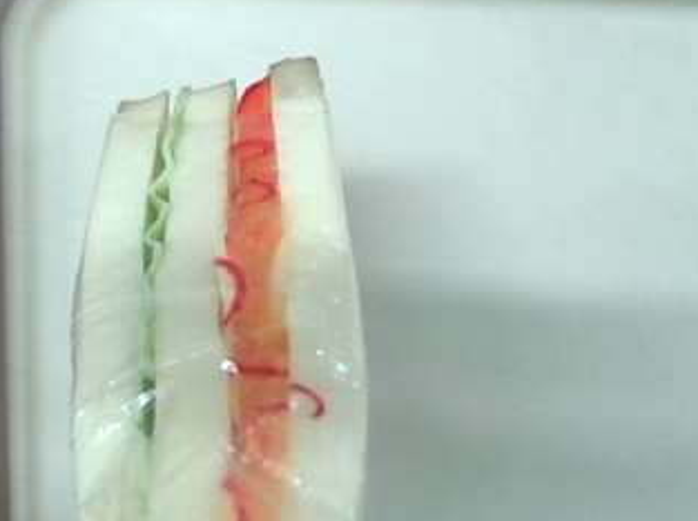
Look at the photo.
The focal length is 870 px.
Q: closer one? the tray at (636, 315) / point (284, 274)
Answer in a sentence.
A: Between the tray at (636, 315) and point (284, 274), the one that comes first in depth is point (284, 274).
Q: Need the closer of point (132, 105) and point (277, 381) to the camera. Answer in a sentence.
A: In this photo, of point (132, 105) and point (277, 381), the one closer to the camera is point (277, 381).
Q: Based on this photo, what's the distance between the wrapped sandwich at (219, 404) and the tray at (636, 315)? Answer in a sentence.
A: The actual distance between the wrapped sandwich at (219, 404) and the tray at (636, 315) is close to 0.226 m.
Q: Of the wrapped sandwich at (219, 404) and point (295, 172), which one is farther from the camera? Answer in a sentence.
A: Between point (295, 172) and the wrapped sandwich at (219, 404), the one lying at greater depth is point (295, 172).
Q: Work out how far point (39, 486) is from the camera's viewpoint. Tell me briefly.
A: The camera is separated from point (39, 486) by 0.330 m.
